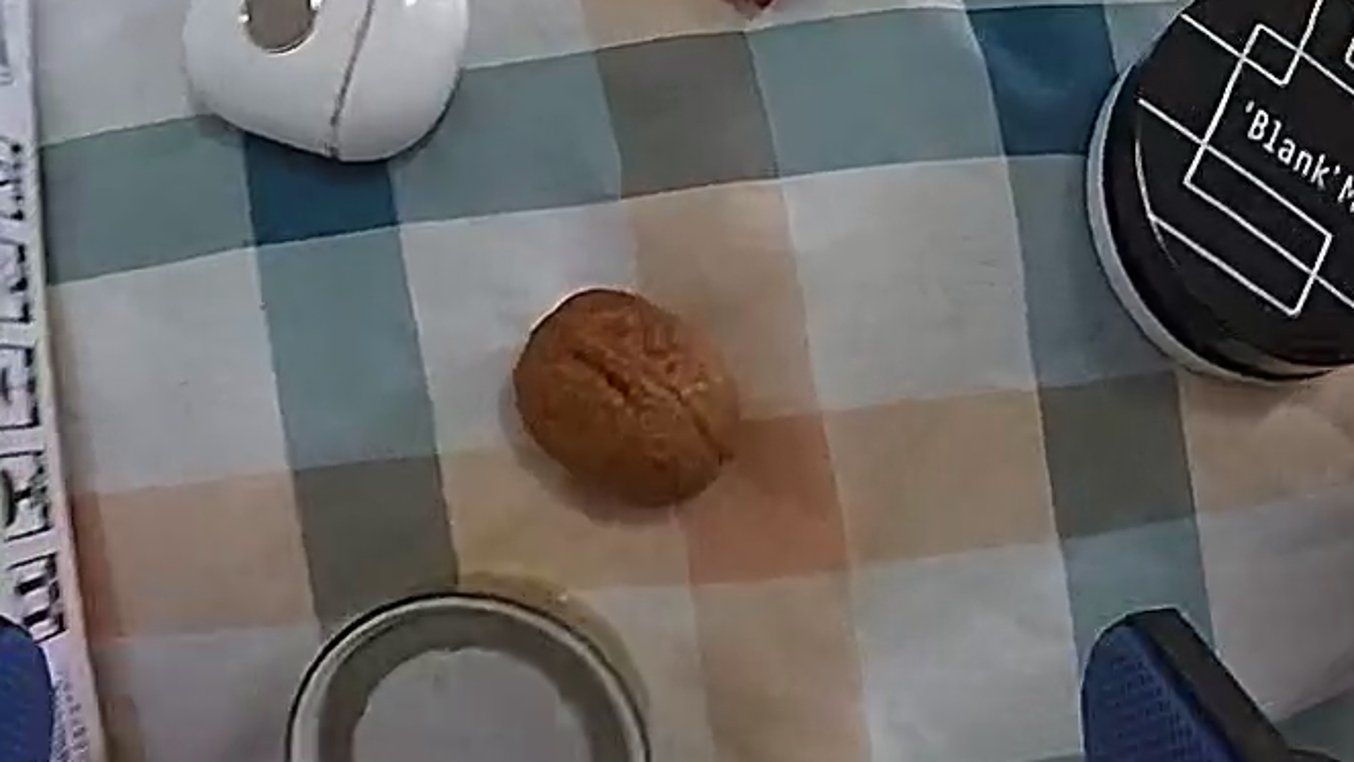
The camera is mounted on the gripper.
Between the black round tin seen at <1285, 178> and the walnut, which is tinier in actual size?
Answer:
walnut
one word, left or right: which side of the checked cloth seen at <881, 538> is the white case seen at <323, 33> on in the picture?
Answer:
left
Right or left: which way would the black round tin seen at <1285, 178> need to move to be horizontally centred in the frame?
Answer:
left
